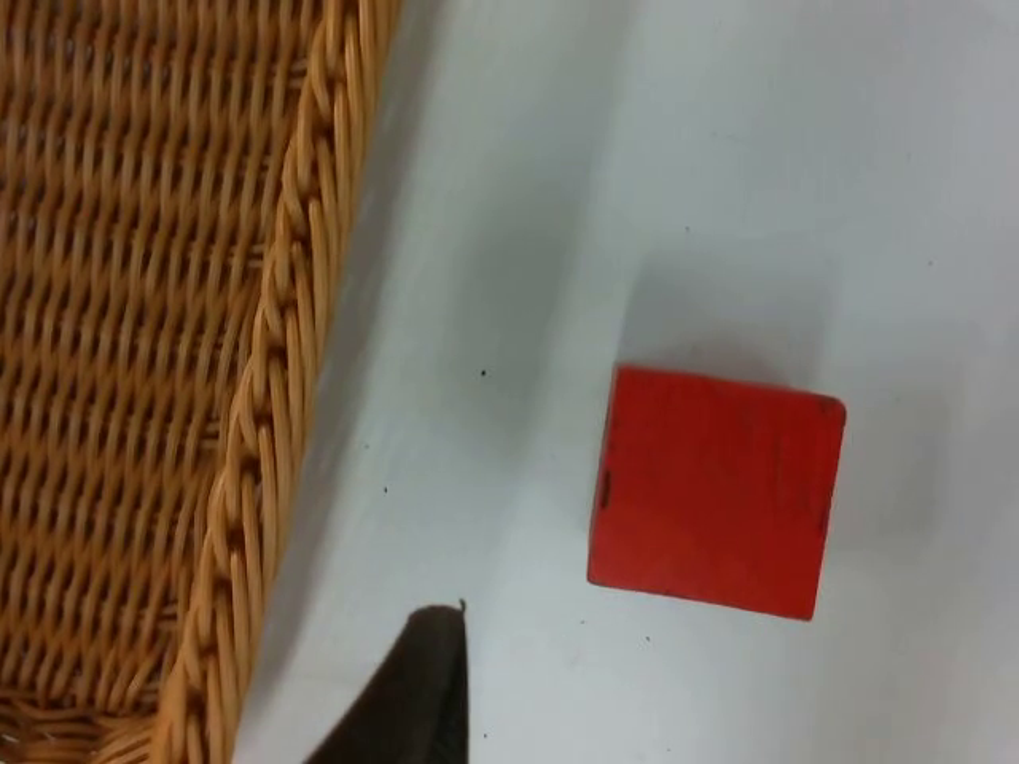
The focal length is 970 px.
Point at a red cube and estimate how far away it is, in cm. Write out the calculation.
Location: (715, 489)
Edges: (600, 471), (830, 510)
Size in the image = √((830 − 600)² + (510 − 471)²) = 233 px
True size ≈ 4.9 cm
Depth = focal length × true size ÷ size in the image = 970 × 4.9 ÷ 233 = 20.4 cm
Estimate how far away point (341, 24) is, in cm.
19.6
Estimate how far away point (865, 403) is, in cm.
25.4
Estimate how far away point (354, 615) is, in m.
0.270
